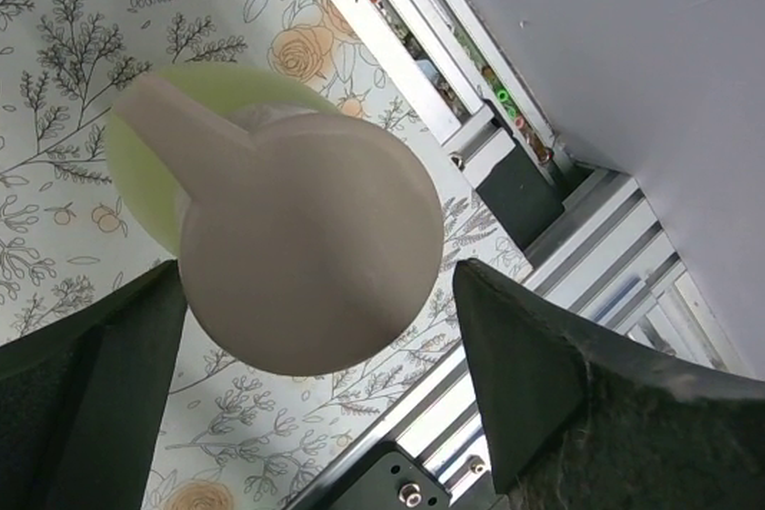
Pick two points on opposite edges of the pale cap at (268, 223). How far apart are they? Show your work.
Real size ≈ 5.0 cm
Edges: (239, 359), (291, 117)
Apparent size = √((291 - 239)² + (359 - 117)²) = 248 px
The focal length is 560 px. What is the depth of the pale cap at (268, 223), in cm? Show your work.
Depth = focal length · real size / apparent size = 560 · 5.0 / 248 = 11.3 cm
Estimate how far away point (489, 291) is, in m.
0.118
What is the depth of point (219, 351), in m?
0.295
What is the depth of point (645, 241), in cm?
36.1
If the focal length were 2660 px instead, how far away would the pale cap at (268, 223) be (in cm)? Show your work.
Depth = focal length · real size / apparent size = 2660 · 5.0 / 248 = 53.6 cm
